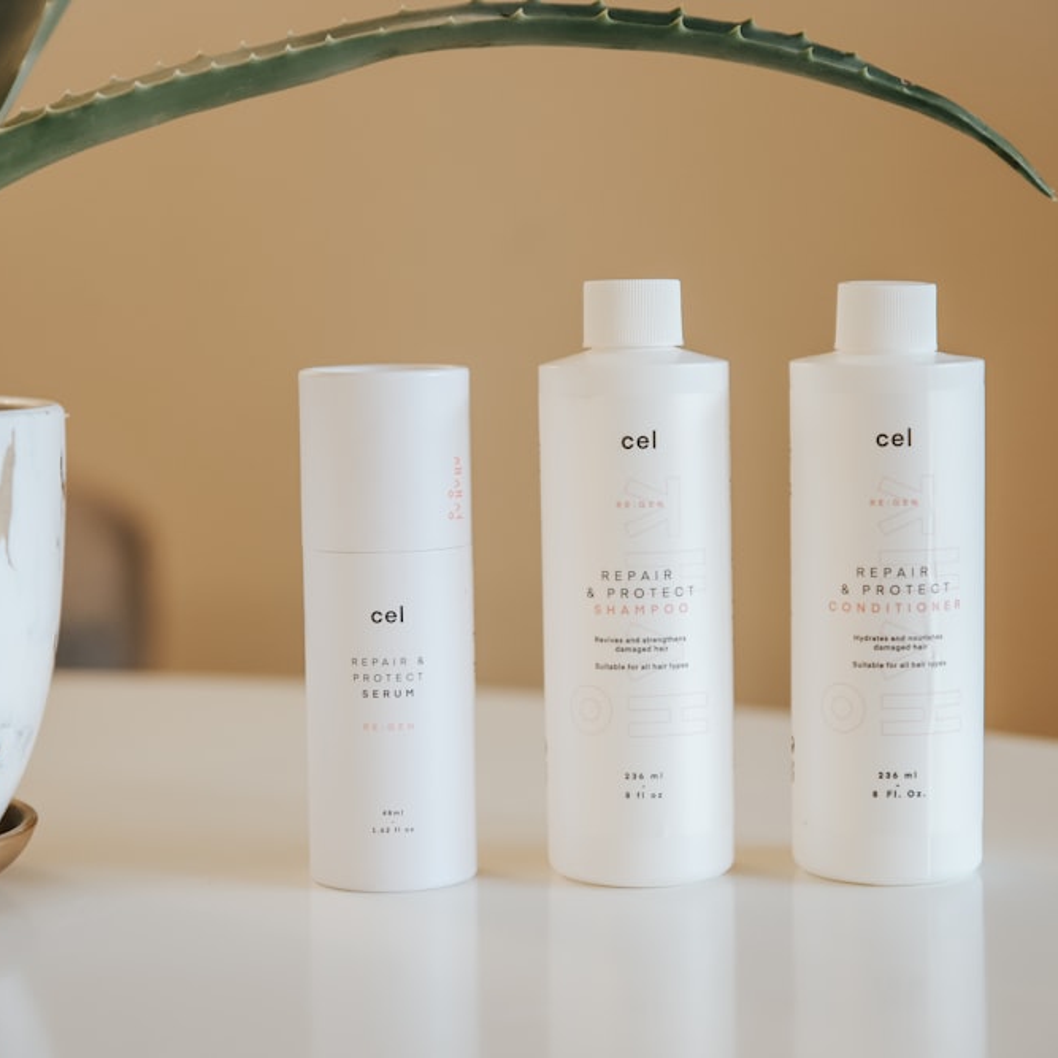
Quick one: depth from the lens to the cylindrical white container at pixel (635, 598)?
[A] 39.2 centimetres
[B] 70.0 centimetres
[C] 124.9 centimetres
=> B
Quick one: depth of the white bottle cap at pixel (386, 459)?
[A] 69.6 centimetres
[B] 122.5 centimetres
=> A
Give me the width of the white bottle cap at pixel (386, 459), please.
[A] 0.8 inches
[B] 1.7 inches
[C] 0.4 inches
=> B
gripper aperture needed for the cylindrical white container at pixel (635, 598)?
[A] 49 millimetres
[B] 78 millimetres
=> A
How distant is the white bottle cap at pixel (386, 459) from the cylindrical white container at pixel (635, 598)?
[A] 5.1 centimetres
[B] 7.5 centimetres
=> B
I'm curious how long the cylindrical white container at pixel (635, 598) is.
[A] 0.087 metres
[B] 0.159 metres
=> B
